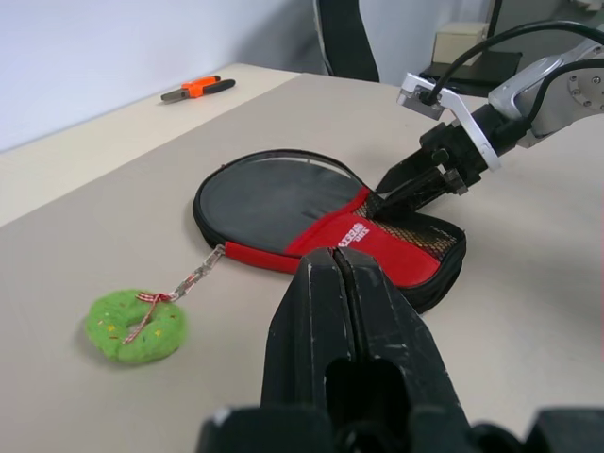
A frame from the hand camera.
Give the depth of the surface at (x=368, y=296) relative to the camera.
Looks like 2.8 in.

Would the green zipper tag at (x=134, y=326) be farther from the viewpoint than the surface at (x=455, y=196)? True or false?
false

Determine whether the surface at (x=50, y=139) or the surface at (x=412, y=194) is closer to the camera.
It looks like the surface at (x=412, y=194) is nearer.

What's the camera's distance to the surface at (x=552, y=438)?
Roughly 1.9 in.

